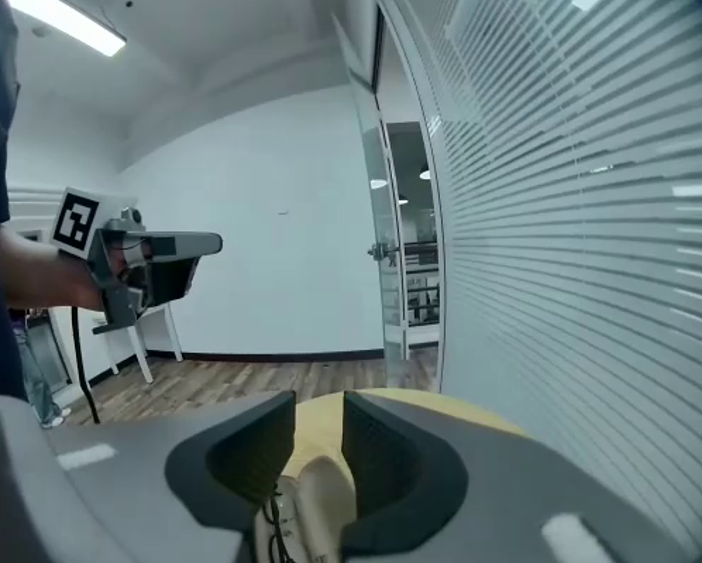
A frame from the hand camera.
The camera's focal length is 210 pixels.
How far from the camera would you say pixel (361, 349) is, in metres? ~1.87 m
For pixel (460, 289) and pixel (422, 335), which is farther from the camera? pixel (422, 335)
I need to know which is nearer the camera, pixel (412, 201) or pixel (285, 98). pixel (285, 98)
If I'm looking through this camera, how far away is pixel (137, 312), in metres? ~0.15 m
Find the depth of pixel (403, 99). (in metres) ~1.56 m
